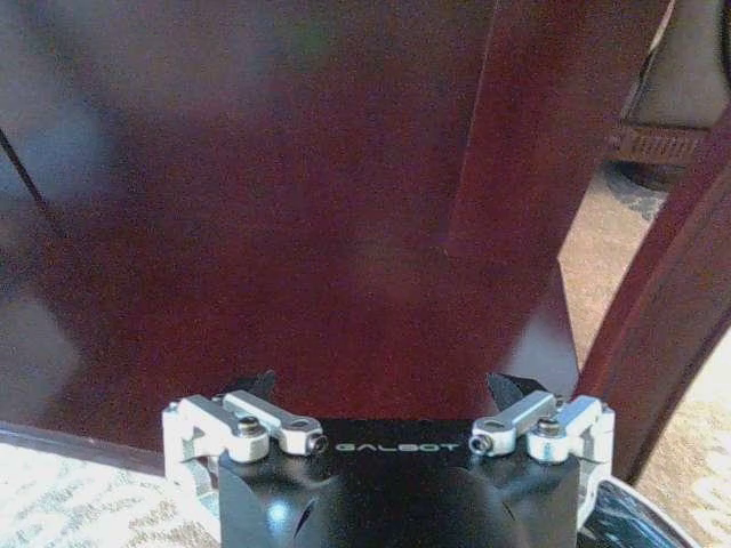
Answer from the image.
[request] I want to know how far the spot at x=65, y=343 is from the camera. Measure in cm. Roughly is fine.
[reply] It's roughly 65 centimeters from the lens.
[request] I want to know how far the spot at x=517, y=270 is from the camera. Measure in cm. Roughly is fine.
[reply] It's roughly 77 centimeters from the lens.
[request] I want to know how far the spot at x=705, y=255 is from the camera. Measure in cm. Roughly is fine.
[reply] It's roughly 29 centimeters from the lens.
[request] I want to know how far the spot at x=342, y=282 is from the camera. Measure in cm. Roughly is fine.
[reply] It's roughly 74 centimeters from the lens.
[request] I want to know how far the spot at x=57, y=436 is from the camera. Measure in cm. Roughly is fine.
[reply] It's roughly 56 centimeters from the lens.
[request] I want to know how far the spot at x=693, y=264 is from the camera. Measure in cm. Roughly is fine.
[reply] It's roughly 29 centimeters from the lens.
